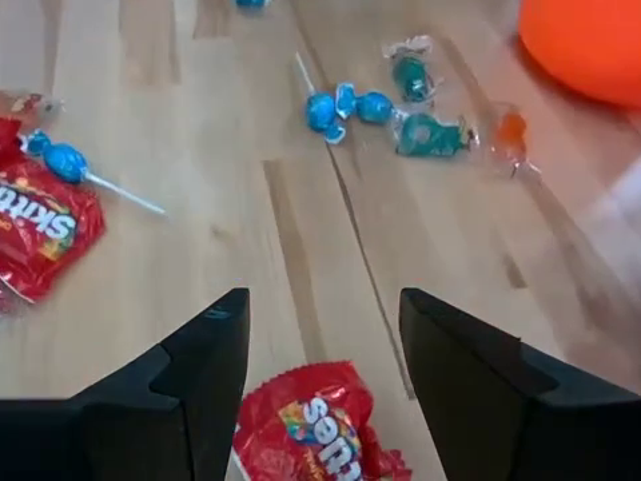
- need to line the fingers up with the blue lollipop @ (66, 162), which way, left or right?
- left
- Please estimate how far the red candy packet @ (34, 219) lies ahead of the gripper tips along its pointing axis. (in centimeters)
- around 11.5 cm
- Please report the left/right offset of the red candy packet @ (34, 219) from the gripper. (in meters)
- left by 0.145 m
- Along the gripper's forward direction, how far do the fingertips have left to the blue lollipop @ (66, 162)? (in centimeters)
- around 14.4 cm
